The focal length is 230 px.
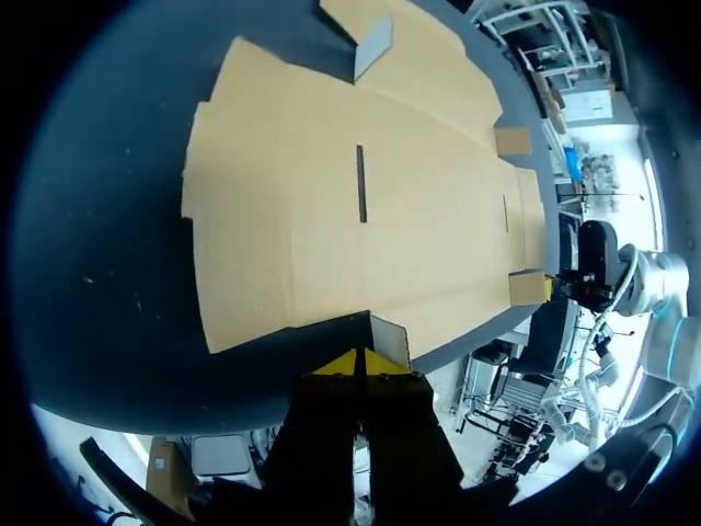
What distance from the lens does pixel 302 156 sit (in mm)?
100

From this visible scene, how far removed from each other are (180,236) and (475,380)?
177.6cm

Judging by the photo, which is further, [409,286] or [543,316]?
[543,316]

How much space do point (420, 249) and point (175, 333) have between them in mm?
143

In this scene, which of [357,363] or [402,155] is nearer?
[357,363]

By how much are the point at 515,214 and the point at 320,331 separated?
0.891ft

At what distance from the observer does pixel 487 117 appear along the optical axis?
0.682 ft

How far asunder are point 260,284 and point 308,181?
0.174ft

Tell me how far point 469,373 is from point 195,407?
5.739 ft

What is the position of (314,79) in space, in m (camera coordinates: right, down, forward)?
(-0.026, -0.109, 0.096)

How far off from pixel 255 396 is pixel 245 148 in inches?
4.59

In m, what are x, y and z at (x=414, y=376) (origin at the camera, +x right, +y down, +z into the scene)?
(0.020, 0.040, 0.078)

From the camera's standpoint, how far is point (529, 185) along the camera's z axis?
248mm

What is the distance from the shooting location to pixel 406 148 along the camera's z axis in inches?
5.36

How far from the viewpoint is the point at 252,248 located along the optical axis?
0.299 feet

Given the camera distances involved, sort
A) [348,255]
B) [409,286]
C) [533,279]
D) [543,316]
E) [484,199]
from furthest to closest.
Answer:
[543,316]
[533,279]
[484,199]
[409,286]
[348,255]

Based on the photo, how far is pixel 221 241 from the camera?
0.08 meters

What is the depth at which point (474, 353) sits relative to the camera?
144.8cm

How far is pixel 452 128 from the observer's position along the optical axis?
0.17m

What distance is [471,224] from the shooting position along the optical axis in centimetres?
17.5

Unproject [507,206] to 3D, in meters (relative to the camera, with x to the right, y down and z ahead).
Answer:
(0.174, -0.076, 0.226)

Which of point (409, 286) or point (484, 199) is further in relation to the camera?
point (484, 199)

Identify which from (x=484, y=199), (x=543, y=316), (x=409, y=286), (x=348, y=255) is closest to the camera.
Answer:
(x=348, y=255)
